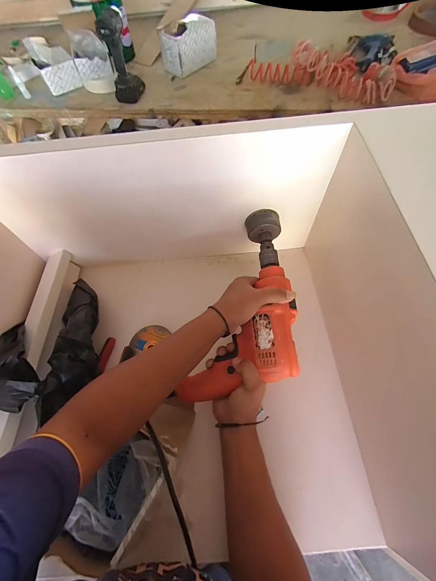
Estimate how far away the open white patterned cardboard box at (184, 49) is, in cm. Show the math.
Edges: (188, 14), (187, 76)
True size ≈ 23.6 cm
Apparent size = √((188 - 187)² + (76 - 14)²) = 62 px
Focal length ≈ 270 px
Distance from the camera = focal length × true size / apparent size = 270 × 23.6 / 62 = 102.8 cm
